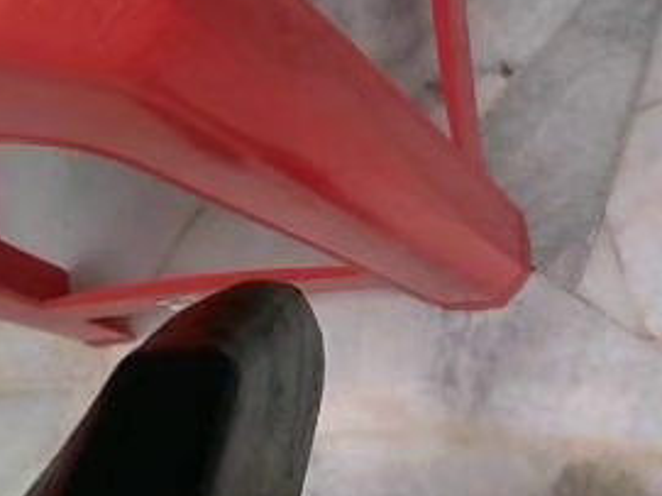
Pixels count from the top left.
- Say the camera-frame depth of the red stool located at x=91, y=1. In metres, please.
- Close to 0.251 metres.
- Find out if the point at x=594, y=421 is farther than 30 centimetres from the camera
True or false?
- true
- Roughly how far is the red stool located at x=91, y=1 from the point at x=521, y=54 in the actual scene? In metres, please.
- Close to 0.451 metres.
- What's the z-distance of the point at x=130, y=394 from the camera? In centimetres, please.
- The point at x=130, y=394 sits about 7.3 centimetres away.
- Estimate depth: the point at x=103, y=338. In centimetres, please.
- Roughly 70.3 centimetres from the viewpoint.
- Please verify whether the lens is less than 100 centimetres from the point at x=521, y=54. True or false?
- true
